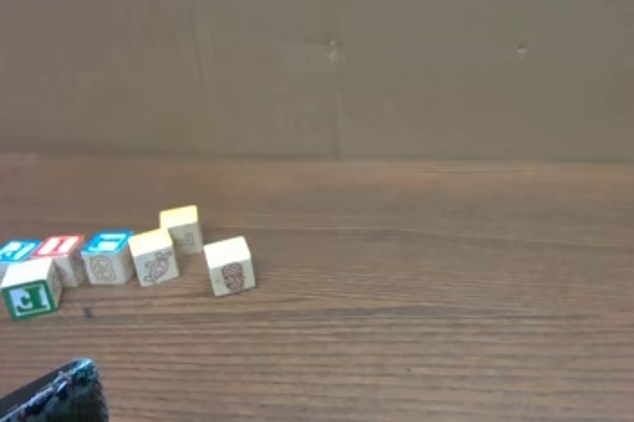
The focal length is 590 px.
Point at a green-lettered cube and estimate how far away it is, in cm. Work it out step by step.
Position in the image: (33, 289)
Edge pixels: (25, 263), (36, 314)
Size in pixels = √((36 - 25)² + (314 - 263)²) = 52 px
Real size ≈ 3.8 cm
Depth = focal length × real size / size in pixels = 590 × 3.8 / 52 = 43.1 cm
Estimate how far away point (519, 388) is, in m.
0.338
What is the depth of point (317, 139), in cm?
65.5
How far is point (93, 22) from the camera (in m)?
0.647
